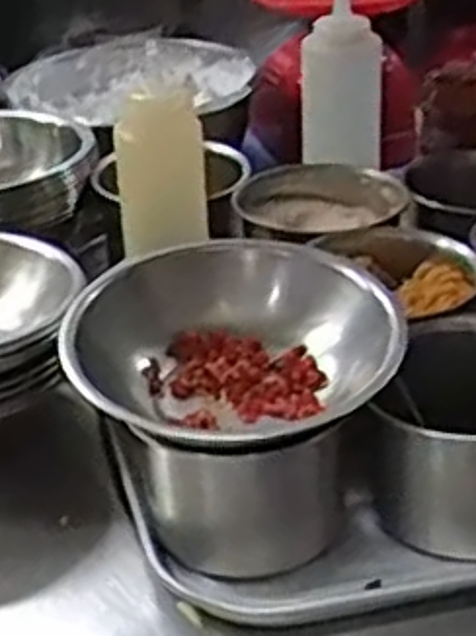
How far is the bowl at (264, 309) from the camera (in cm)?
57.1
